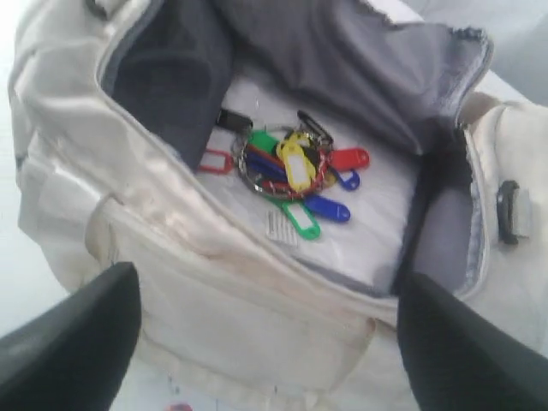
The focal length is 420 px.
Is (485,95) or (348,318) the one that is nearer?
(348,318)

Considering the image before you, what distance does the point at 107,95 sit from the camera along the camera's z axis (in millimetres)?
330

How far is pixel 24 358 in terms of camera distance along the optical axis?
0.230 feet

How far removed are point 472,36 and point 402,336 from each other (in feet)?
1.32

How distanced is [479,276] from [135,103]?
0.28 m

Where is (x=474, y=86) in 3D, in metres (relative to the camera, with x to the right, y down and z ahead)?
(0.178, -0.089, 0.376)

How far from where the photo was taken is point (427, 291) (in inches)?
4.10

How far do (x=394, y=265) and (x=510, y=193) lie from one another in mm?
117

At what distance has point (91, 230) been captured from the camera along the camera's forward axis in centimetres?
29.8

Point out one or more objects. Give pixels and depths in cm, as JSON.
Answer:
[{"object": "key tags", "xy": [295, 171], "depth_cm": 39.9}]

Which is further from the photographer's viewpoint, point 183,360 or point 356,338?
point 183,360

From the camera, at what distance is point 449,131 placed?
36.9 cm

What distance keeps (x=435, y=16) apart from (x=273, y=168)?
52.8 centimetres

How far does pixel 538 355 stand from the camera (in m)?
0.08

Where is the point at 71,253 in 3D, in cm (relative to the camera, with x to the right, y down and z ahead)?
(-15.4, 5.0, 32.4)

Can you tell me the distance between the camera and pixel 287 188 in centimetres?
39.5

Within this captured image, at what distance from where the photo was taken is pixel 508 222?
12.62 inches
